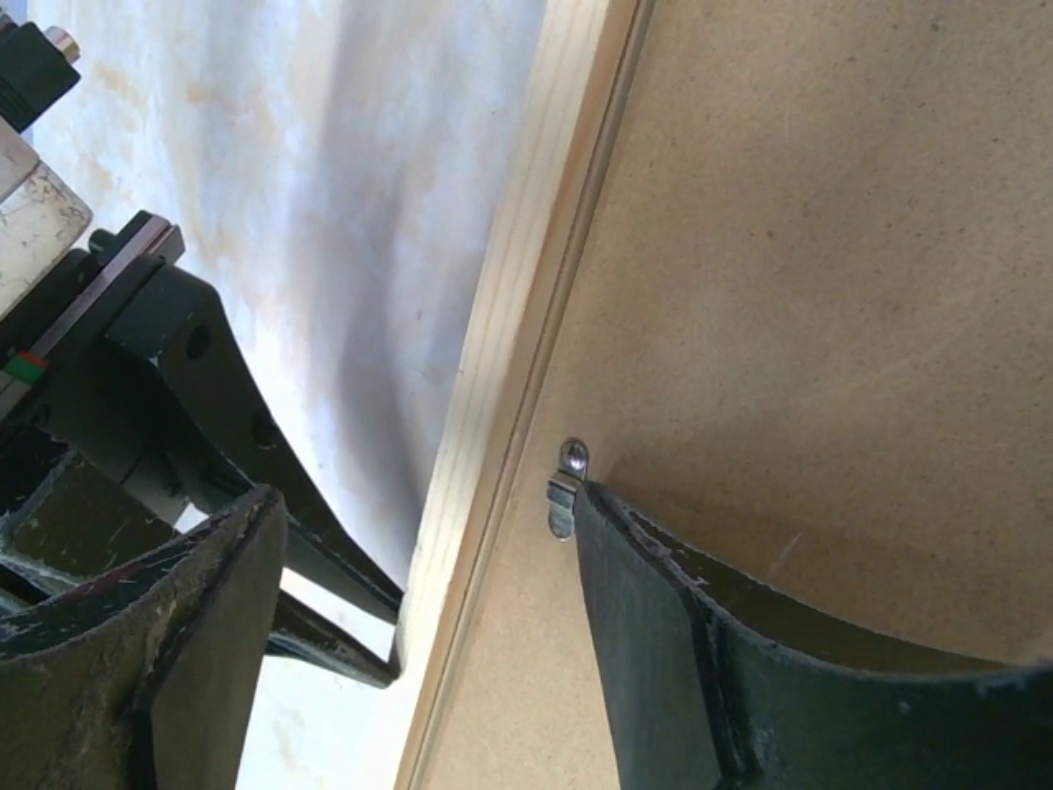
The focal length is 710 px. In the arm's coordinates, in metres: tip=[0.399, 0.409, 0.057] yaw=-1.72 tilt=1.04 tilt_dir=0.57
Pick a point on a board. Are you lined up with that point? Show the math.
Board: at (839, 366)
Where the gripper would land if lowered vertically: (495, 481)
Gap right in the picture ≈ 0.068 m
Gap up in the picture ≈ 0.032 m
Picture right, in the arm's axes = (cos(yaw), sin(yaw)) = (cos(-1.72), sin(-1.72)) = (-0.149, -0.989)
Picture up, in the arm's axes = (-sin(yaw), cos(yaw)) = (0.989, -0.149)
Move = gap right × picture right + gap up × picture up = 0.068 × (-0.149, -0.989) + 0.032 × (0.989, -0.149) = (0.022, -0.072) m
Goal = tip + move = (0.399, 0.409) + (0.022, -0.072) = (0.421, 0.337) m
Length of the move = √(0.022² + (-0.072)²) = 0.075 m
Lined up (within 0.02 m)? 0.075 ≥ 0.02, so no
